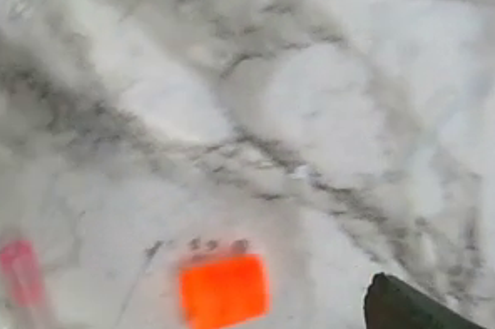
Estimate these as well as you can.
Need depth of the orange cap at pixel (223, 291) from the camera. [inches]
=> 9.9 in.
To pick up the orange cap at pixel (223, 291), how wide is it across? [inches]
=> 1.3 in.
